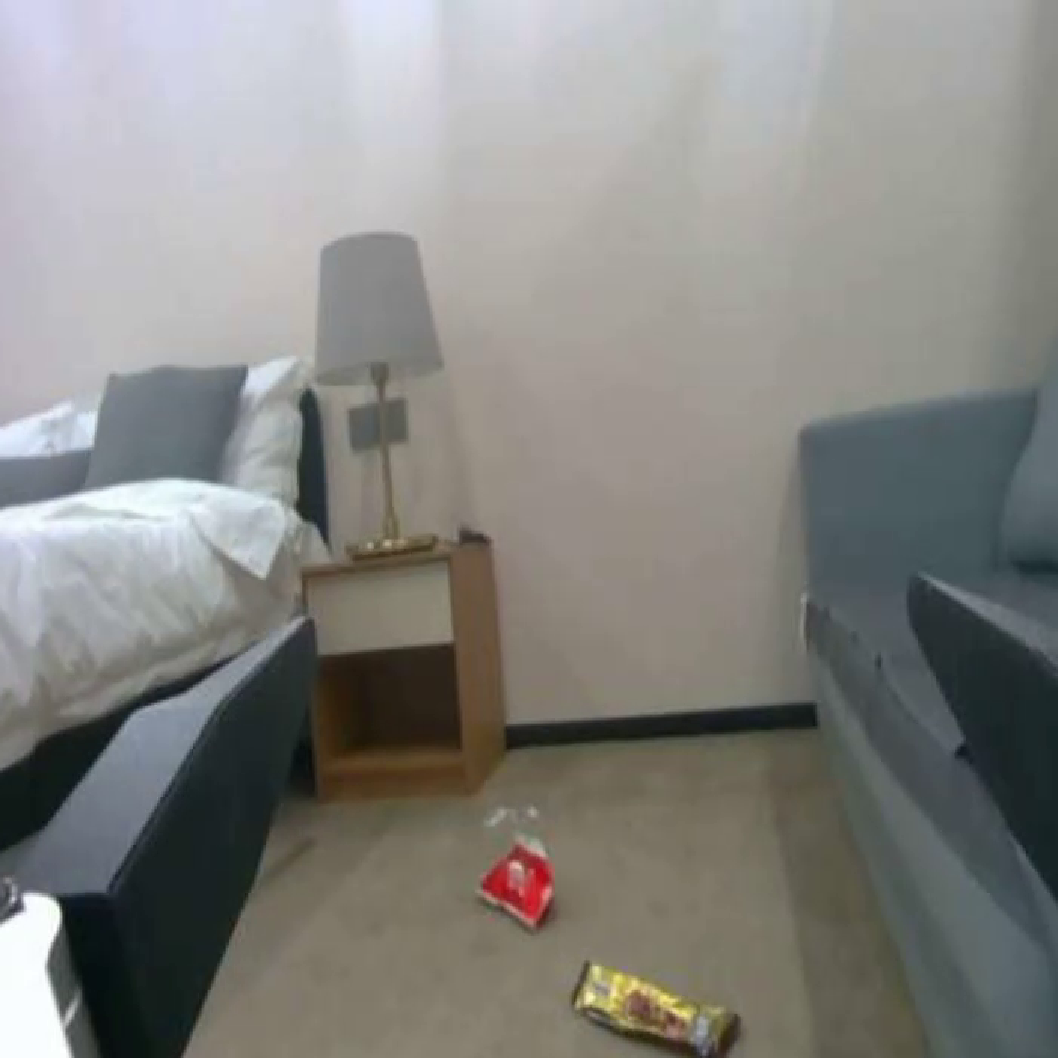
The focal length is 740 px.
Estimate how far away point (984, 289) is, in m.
1.775
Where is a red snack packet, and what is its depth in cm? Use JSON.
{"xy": [518, 885], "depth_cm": 120.3}
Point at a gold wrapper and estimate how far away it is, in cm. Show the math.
Pixel: (639, 1008)
Edges: (575, 985), (734, 1042)
Span in pixels = √((734 − 575)² + (1042 − 985)²) = 169 px
True span ≈ 20.8 cm
Distance from the camera = focal length × true span / span in pixels = 740 × 20.8 / 169 = 91.1 cm
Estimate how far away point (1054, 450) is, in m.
1.358
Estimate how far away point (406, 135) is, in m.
2.053
